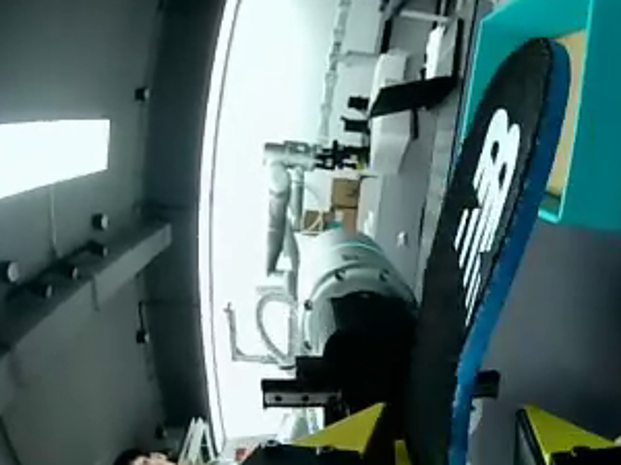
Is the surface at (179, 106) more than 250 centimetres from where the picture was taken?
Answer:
yes
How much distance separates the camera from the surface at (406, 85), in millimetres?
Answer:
Roughly 1303 millimetres.
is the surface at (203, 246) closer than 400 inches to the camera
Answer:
yes
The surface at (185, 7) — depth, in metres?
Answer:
I'd say 4.477 metres.
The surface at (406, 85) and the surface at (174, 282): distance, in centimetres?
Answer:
Around 452.8 centimetres, point to point.
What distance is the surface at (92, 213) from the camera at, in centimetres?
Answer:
It's 388.7 centimetres away.
